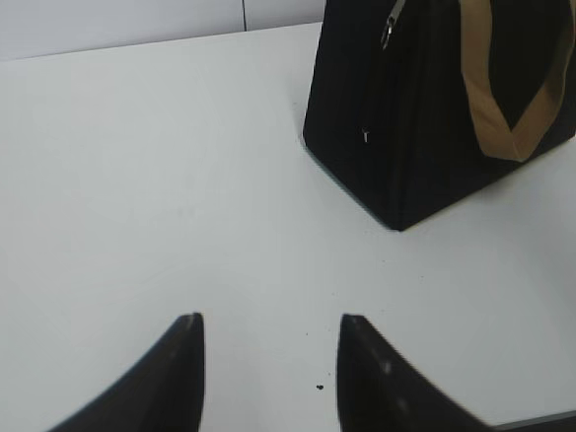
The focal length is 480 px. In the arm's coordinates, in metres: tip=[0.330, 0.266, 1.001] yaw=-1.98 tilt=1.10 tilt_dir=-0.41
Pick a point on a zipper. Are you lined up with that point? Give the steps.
Zipper: at (394, 22)
Going straight down, the gripper lands: below the picture
Offset right in the picture ~ 0.082 m
Offset up in the picture ~ 0.258 m
Picture right, in the arm's axes = (cos(yaw), sin(yaw)) = (cos(-1.98), sin(-1.98)) = (-0.398, -0.917)
Picture up, in the arm's axes = (-sin(yaw), cos(yaw)) = (0.917, -0.398)
Move = offset right * picture right + offset up * picture up = 0.082 * (-0.398, -0.917) + 0.258 * (0.917, -0.398) = (0.204, -0.178) m
Target = tip + move = (0.330, 0.266) + (0.204, -0.178) = (0.534, 0.088) m
Length of the move = sqrt(0.204**2 + (-0.178)**2) = 0.271 m
Lined up (within 0.02 m)? 0.271 >= 0.02, so no
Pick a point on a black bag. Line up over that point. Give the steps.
Black bag: at (418, 118)
Going straight down, the gripper lands: below the picture
Offset right in the picture ~ 0.106 m
Offset up in the picture ~ 0.232 m
Picture right, in the arm's axes = (cos(yaw), sin(yaw)) = (cos(-1.98), sin(-1.98)) = (-0.398, -0.917)
Picture up, in the arm's axes = (-sin(yaw), cos(yaw)) = (0.917, -0.398)
Move = offset right * picture right + offset up * picture up = 0.106 * (-0.398, -0.917) + 0.232 * (0.917, -0.398) = (0.171, -0.190) m
Target = tip + move = (0.330, 0.266) + (0.171, -0.190) = (0.501, 0.076) m
Length of the move = sqrt(0.171**2 + (-0.190)**2) = 0.256 m
Lined up to begin with (within 0.02 m)? 0.256 >= 0.02, so no
